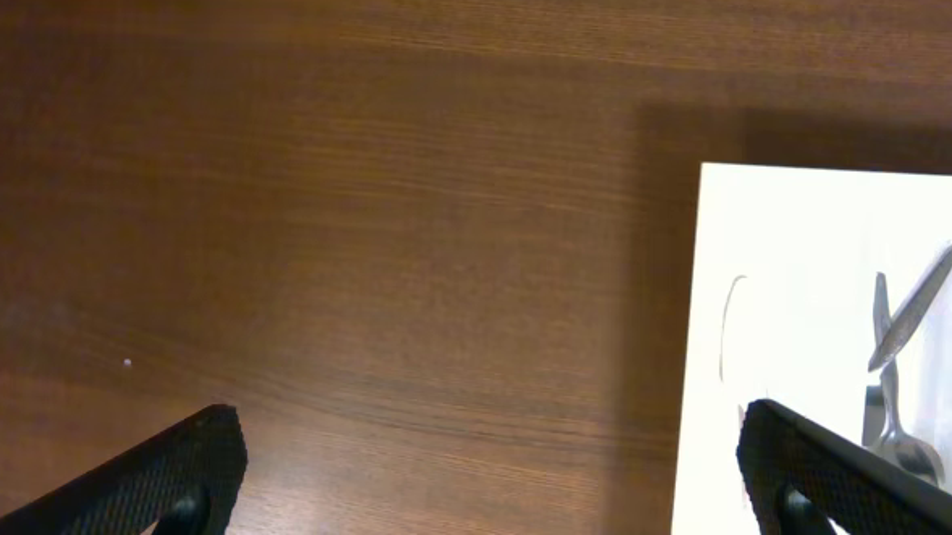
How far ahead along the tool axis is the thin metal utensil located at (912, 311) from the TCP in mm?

204 mm

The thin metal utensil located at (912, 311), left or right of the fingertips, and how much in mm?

right: 261 mm

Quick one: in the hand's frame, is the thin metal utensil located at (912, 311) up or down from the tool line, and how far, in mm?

down: 108 mm

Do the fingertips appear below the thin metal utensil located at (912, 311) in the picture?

yes

